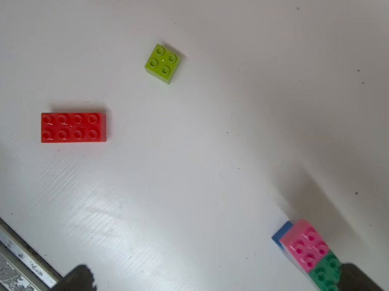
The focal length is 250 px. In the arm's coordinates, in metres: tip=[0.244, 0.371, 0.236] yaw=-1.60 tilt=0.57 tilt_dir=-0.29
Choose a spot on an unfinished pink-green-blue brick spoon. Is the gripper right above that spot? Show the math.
Unfinished pink-green-blue brick spoon: at (305, 247)
Spot straight below the gripper: (182, 200)
Offset right in the image ≈ 0.124 m
Offset up in the image ≈ -0.037 m
Image right, in the arm's axes = (cos(yaw), sin(yaw)) = (cos(-1.60), sin(-1.60)) = (-0.029, -1.000)
Image up, in the arm's axes = (-sin(yaw), cos(yaw)) = (1.000, -0.029)
Move = offset right × image right + offset up × image up = 0.124 × (-0.029, -1.000) + (-0.037) × (1.000, -0.029) = (-0.041, -0.123) m
Goal = tip + move = (0.244, 0.371) + (-0.041, -0.123) = (0.203, 0.248) m
Length of the move = √((-0.041)² + (-0.123)²) = 0.130 m
Lined up (within 0.02 m)? 0.130 ≥ 0.02, so no
